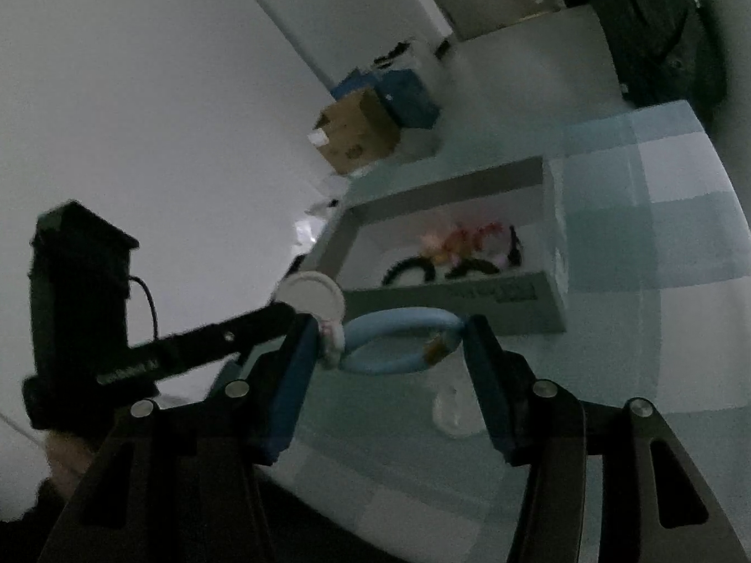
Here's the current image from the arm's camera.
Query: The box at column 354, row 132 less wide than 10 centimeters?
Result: No
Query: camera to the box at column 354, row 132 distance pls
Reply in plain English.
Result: Its depth is about 116.5 centimeters.
